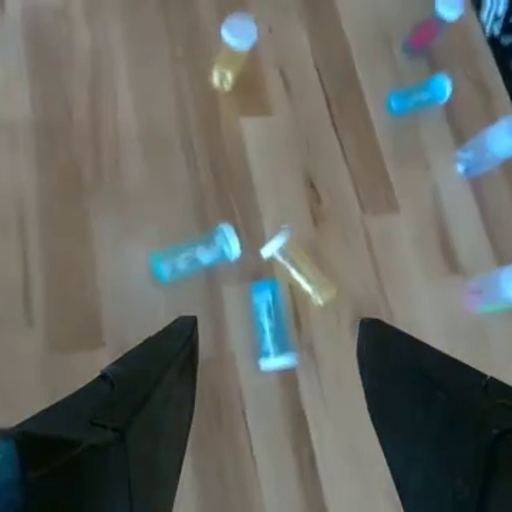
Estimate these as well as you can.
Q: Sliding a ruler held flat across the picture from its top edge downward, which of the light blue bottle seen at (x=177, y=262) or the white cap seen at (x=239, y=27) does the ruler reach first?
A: The white cap
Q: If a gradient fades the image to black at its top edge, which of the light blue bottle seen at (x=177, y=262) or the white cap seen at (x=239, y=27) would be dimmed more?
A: The white cap
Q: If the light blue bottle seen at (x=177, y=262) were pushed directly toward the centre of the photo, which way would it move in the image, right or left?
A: Right
